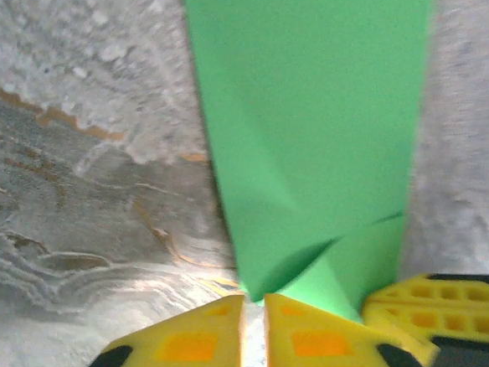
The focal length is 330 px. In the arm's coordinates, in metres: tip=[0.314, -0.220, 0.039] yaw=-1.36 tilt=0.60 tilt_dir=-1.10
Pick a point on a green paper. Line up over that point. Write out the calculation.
Green paper: pixel (310, 73)
Going straight down, the gripper lands at: (211, 270)
Offset right in the image ~ 0.041 m
Offset up in the image ~ 0.066 m
Image right, in the arm's axes = (cos(yaw), sin(yaw)) = (cos(-1.36), sin(-1.36)) = (0.209, -0.978)
Image up, in the arm's axes = (-sin(yaw), cos(yaw)) = (0.978, 0.209)
Move = offset right * image right + offset up * image up = 0.041 * (0.209, -0.978) + 0.066 * (0.978, 0.209) = (0.073, -0.026) m
Goal = tip + move = (0.314, -0.220) + (0.073, -0.026) = (0.387, -0.246) m
Distance to move = sqrt(0.073**2 + (-0.026)**2) = 0.077 m
Lined up to begin with (within 0.02 m)? 0.077 >= 0.02, so no
